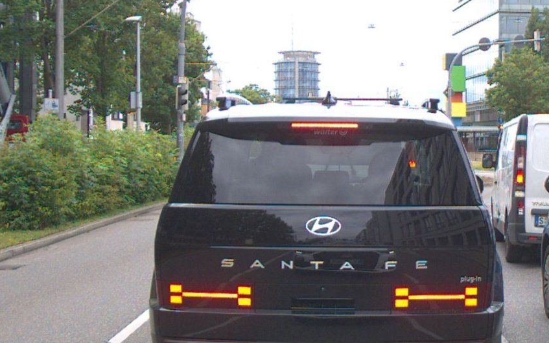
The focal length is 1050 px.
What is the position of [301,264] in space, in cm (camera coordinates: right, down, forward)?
(13, 41, 482)

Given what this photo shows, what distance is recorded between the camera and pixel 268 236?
4888mm

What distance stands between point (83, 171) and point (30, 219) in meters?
2.39

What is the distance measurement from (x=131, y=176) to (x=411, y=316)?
61.8 ft

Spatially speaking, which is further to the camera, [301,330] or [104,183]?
[104,183]

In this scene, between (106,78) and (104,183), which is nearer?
(104,183)

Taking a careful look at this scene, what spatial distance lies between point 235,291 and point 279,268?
224mm

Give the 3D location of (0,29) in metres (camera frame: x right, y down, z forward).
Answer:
(-12.64, -6.29, 49.66)

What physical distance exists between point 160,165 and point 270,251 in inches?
825

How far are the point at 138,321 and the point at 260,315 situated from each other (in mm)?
4710

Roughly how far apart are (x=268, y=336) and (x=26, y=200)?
13256 millimetres

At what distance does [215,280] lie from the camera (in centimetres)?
498

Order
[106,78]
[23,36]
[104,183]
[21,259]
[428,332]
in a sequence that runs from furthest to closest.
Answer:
[106,78] → [23,36] → [104,183] → [21,259] → [428,332]

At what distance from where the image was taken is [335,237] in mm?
5090

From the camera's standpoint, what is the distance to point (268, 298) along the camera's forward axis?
4.92 meters

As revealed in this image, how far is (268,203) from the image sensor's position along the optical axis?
16.2 feet

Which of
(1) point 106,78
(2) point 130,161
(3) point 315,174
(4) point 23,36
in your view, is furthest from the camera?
(1) point 106,78

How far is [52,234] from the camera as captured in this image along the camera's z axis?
58.6ft

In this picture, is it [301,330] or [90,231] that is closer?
[301,330]

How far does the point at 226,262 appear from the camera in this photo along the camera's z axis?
495cm

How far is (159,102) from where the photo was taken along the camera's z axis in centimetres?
7521

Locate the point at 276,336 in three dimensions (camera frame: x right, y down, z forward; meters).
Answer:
(0.01, 0.73, 4.90)

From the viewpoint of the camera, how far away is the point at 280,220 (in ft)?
16.4
